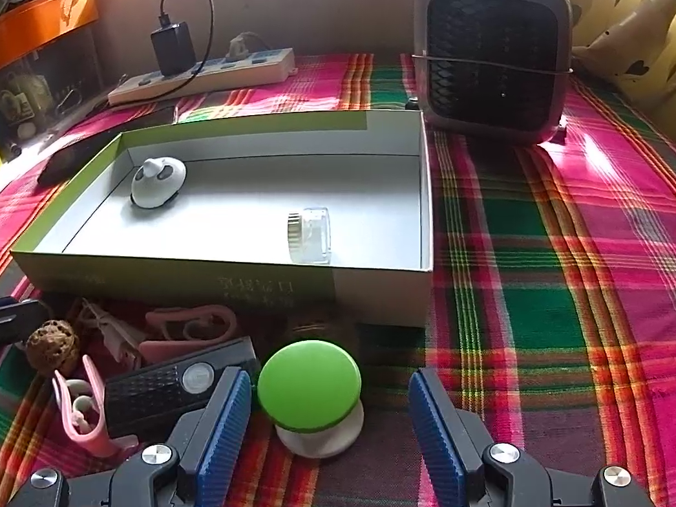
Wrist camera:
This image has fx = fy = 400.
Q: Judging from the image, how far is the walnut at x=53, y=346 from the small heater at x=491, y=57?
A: about 31.2 cm
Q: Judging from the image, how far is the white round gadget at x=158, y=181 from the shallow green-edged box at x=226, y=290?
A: about 13.1 cm
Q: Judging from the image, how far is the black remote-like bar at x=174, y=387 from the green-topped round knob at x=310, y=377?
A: about 5.2 cm
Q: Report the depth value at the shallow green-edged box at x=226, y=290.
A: about 16.5 cm
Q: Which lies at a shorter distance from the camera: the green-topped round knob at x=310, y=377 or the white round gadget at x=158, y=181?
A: the green-topped round knob
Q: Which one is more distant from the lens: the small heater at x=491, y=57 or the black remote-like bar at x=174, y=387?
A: the small heater
